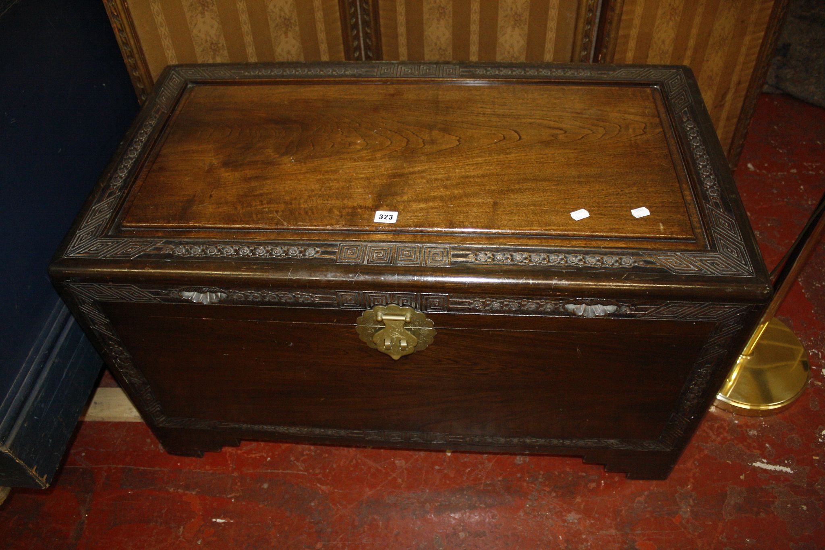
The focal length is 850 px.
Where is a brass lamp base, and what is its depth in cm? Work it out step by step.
Pixel: (767, 374)
Edge pixels: (734, 413), (798, 338)
Size in the image = sqrt((798 - 734)^2 + (413 - 338)^2) = 99 px
Physical size ≈ 18.2 cm
Depth = focal length * physical size / size in the image = 850 * 18.2 / 99 = 156.3 cm
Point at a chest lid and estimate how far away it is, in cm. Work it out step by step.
Pixel: (421, 176)
Edge pixels: (104, 176), (732, 186)
Size in the image = sqrt((732 - 104)^2 + (186 - 176)^2) = 628 px
Physical size ≈ 94.5 cm
Depth = focal length * physical size / size in the image = 850 * 94.5 / 628 = 127.9 cm
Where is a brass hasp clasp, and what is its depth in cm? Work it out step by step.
Pixel: (395, 330)
Edge pixels: (356, 324), (434, 335)
Size in the image = sqrt((434 - 356)^2 + (335 - 324)^2) = 79 px
Physical size ≈ 11.1 cm
Depth = focal length * physical size / size in the image = 850 * 11.1 / 79 = 119.4 cm
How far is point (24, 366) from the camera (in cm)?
131.0
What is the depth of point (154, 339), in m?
1.27
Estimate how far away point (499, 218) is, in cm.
121.8
